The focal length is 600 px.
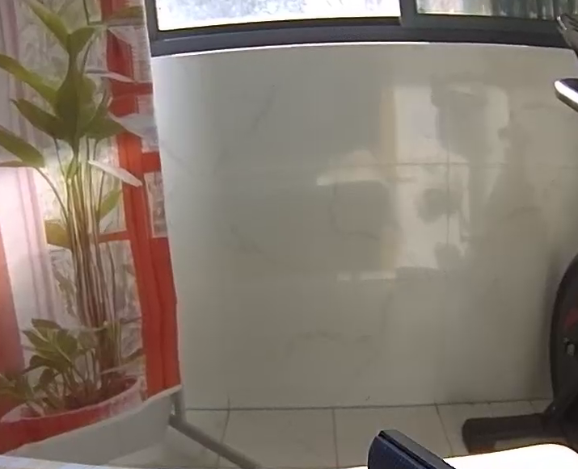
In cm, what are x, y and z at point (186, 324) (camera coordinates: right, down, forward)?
(-27.5, 24.3, 159.7)

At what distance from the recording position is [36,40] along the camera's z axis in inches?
42.06

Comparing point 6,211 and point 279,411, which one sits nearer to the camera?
point 6,211

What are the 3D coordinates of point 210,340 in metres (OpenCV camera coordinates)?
(-0.211, 0.287, 1.613)

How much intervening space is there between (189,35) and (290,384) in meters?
0.996

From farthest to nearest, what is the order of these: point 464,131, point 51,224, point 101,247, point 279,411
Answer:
1. point 279,411
2. point 464,131
3. point 101,247
4. point 51,224

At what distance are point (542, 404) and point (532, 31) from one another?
1.029m

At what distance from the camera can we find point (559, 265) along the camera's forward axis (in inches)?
61.35

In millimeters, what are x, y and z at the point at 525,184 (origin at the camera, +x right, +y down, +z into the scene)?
(631, -141, 1517)

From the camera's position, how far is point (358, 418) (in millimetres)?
1636

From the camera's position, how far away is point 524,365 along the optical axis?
1.630 metres

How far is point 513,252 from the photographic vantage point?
5.129 feet

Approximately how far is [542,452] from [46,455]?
1009mm

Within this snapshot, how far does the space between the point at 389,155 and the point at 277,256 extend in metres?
0.389

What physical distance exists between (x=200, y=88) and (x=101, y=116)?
337mm

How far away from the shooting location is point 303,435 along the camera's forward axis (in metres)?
1.573

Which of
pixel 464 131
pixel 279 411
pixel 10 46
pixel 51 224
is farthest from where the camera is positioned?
pixel 279 411

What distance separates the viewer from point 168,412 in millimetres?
1442

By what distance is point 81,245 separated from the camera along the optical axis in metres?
1.200

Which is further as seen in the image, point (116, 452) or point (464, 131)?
point (464, 131)

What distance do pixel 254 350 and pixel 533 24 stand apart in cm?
119.8

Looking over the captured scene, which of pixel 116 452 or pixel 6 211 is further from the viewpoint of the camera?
pixel 116 452

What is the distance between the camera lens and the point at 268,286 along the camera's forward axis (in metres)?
1.587
